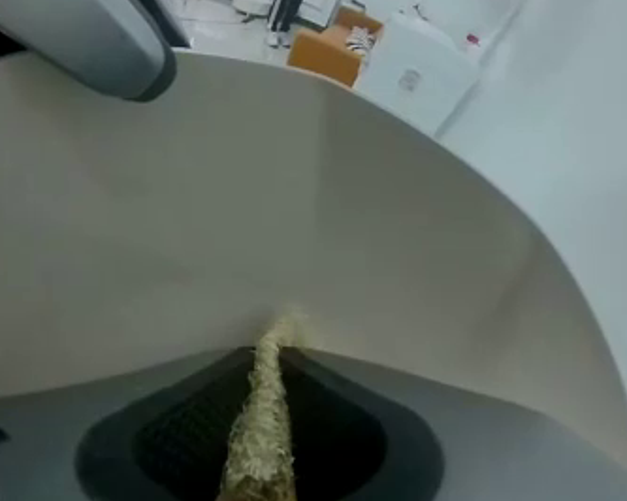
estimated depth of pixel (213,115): 10 cm
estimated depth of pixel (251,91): 10 cm
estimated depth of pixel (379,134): 11 cm
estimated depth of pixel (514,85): 54 cm
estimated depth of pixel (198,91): 9 cm
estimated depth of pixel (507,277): 12 cm
